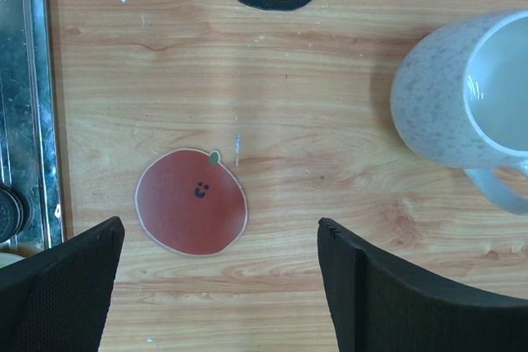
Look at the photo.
A puck slides from the white mug horizontally toward the left border of the image. Will it go over the image's central vertical line?
Answer:
yes
Sweeping left in the camera image, does the gripper travel away from or toward the white mug?
Answer:
away from
